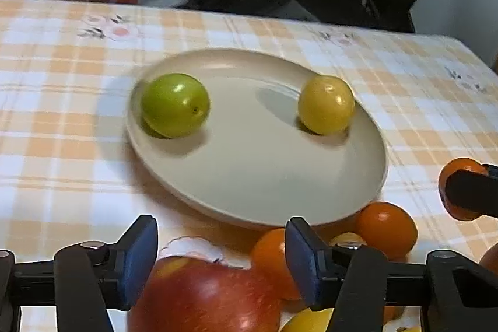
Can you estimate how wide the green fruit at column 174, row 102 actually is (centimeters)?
Best guess: 4.7 centimeters.
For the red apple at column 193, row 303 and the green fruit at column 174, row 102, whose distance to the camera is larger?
the green fruit
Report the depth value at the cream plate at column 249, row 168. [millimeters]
The cream plate at column 249, row 168 sits about 305 millimeters away.
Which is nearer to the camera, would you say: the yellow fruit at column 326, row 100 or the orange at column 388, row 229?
the orange
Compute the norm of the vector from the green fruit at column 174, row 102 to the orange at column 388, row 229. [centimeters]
~16.1 centimeters
